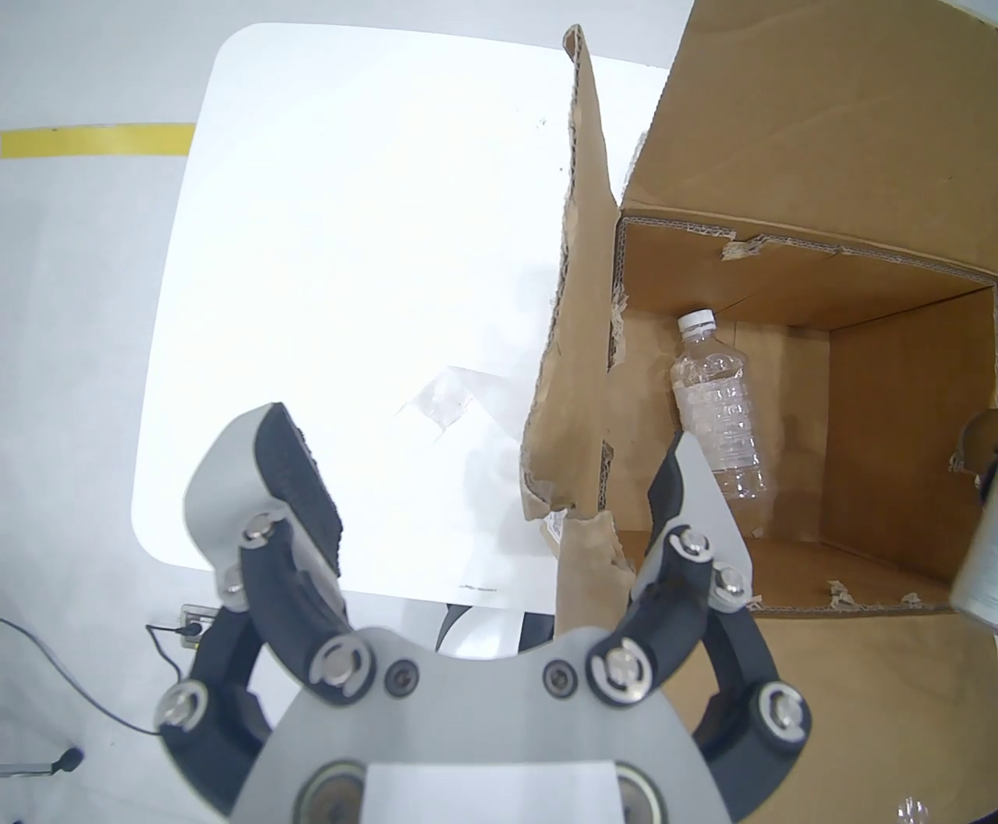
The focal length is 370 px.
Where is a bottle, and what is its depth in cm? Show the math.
Location: (708, 373)
Endpoints: (683, 427), (751, 416)
Size in pixels = √((751 − 683)² + (427 − 416)²) = 69 px
Real size ≈ 6.0 cm
Depth = focal length × real size ÷ size in pixels = 370 × 6.0 ÷ 69 = 32.2 cm
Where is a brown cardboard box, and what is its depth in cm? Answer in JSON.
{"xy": [812, 190], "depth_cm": 18.0}
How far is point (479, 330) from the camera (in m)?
0.374
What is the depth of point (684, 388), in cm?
34.3
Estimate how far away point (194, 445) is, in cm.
36.4
